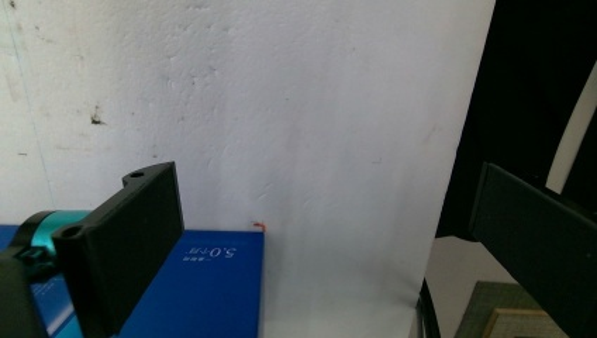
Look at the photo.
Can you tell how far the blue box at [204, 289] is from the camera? Somewhere near 17.9 cm.
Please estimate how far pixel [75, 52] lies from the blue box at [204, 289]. Approximately 16.5 cm.
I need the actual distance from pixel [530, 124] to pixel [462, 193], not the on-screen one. About 8.3 cm, straight-line.
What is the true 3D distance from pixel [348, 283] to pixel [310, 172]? roughly 10.9 cm
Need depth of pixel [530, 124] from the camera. I'd estimate 27.0 cm.
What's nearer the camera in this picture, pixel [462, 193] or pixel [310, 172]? Pixel [310, 172] is closer to the camera.
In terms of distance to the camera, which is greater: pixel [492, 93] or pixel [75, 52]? My answer is pixel [492, 93].
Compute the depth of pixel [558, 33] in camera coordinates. 24.2 cm or so.
